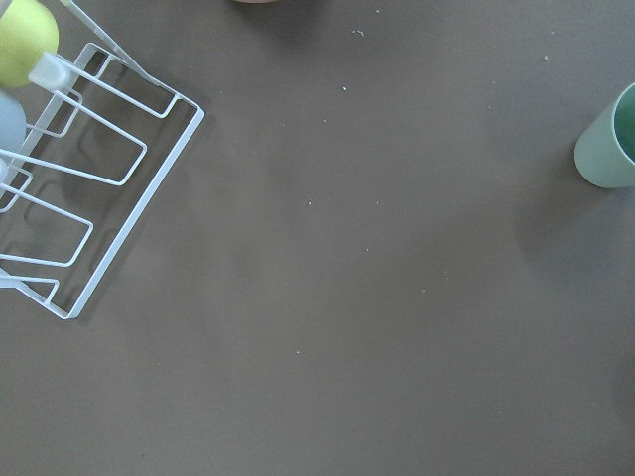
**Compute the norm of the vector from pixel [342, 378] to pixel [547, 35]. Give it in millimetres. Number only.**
355

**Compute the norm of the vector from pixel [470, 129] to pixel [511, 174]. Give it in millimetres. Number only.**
53

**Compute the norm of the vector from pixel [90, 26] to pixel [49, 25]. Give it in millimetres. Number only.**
29

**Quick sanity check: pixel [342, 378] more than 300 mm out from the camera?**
yes

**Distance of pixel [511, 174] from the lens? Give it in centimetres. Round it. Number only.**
40

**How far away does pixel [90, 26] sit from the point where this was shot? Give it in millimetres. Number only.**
348

